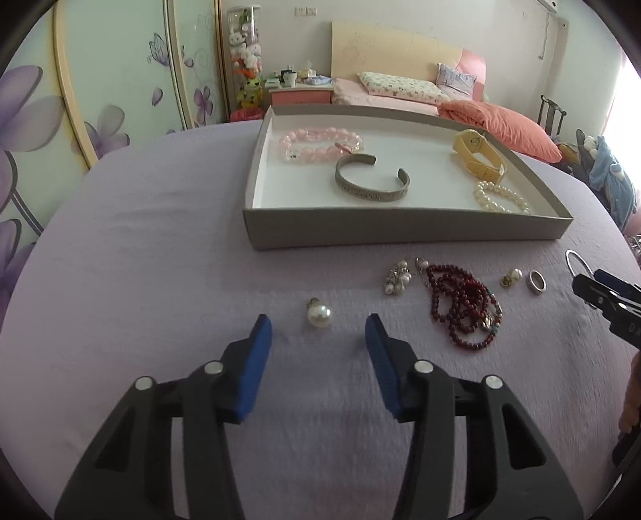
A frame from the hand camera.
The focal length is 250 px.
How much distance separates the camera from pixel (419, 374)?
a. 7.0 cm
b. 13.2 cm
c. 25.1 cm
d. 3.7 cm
a.
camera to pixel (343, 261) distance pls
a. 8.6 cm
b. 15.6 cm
b.
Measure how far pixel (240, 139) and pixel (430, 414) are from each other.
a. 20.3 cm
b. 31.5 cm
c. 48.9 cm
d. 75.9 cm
b.
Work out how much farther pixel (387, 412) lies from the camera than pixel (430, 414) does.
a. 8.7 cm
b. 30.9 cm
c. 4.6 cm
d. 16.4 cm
c.
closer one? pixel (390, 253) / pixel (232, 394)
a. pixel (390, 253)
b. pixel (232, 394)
b.
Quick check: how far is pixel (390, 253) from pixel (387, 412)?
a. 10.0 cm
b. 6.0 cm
a.
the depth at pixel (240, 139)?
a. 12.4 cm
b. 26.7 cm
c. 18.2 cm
b.
